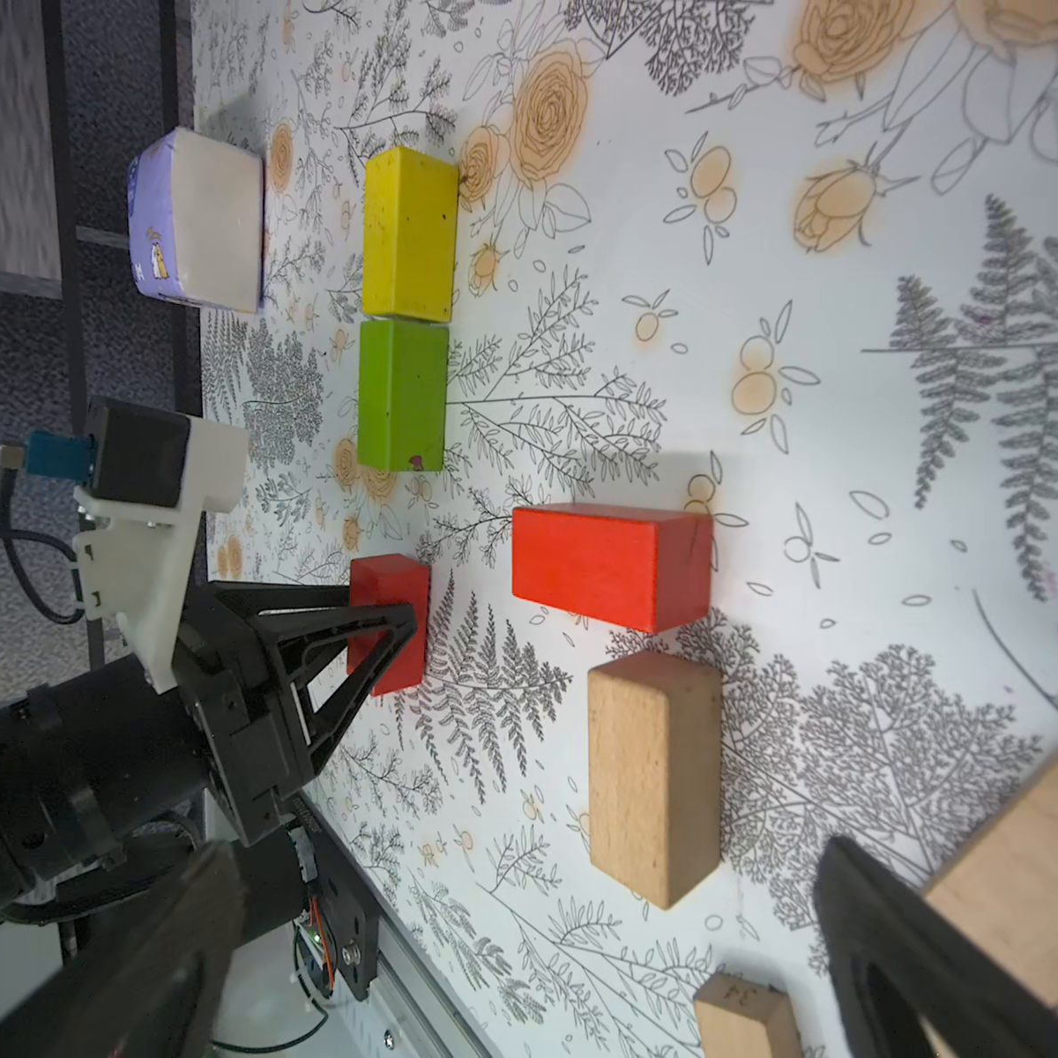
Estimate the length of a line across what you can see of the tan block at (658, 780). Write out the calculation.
Physical size ≈ 3.9 cm
Edge pixels: (589, 779), (720, 781)
Size in pixels = √((720 - 589)² + (781 - 779)²) = 131 px
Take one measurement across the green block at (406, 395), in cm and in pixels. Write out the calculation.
Physical size ≈ 3.9 cm
Edge pixels: (358, 394), (445, 396)
Size in pixels = √((445 - 358)² + (396 - 394)²) = 87 px
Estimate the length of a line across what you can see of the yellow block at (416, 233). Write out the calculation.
Physical size ≈ 3.8 cm
Edge pixels: (365, 232), (455, 235)
Size in pixels = √((455 - 365)² + (235 - 232)²) = 90 px
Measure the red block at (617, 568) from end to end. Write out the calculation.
Physical size ≈ 6.3 cm
Edge pixels: (512, 560), (709, 575)
Size in pixels = √((709 - 512)² + (575 - 560)²) = 198 px
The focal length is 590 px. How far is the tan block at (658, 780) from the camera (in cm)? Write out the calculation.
Distance from the camera = focal length · physical size / size in pixels = 590 · 3.9 / 131 = 17.6 cm
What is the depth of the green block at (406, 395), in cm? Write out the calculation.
Distance from the camera = focal length · physical size / size in pixels = 590 · 3.9 / 87 = 26.4 cm
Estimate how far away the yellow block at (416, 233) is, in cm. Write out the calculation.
Distance from the camera = focal length · physical size / size in pixels = 590 · 3.8 / 90 = 24.9 cm
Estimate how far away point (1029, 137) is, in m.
0.119
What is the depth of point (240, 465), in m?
0.212
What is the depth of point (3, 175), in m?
0.472
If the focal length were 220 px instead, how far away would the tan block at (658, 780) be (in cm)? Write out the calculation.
Distance from the camera = focal length · physical size / size in pixels = 220 · 3.9 / 131 = 6.5 cm
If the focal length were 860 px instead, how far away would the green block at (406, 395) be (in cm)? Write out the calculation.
Distance from the camera = focal length · physical size / size in pixels = 860 · 3.9 / 87 = 38.6 cm
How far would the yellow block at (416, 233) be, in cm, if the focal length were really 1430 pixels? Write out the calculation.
Distance from the camera = focal length · physical size / size in pixels = 1430 · 3.8 / 90 = 60.4 cm
